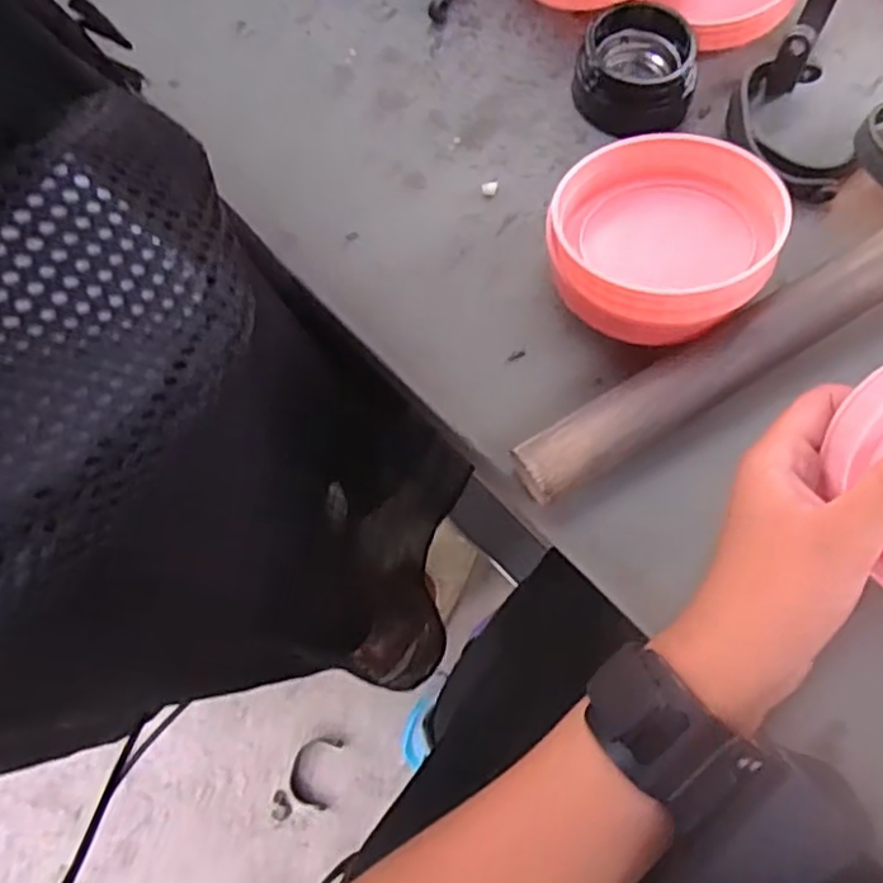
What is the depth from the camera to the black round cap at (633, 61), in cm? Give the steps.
Edge pixels: (633, 1), (633, 136)
Actual span across the line of sight: about 6.7 cm
Apparent span = 136 - 1 = 135 px
Focal length: about 750 px
Distance = focal length * actual span / apparent span = 750 * 6.7 / 135 = 37.2 cm
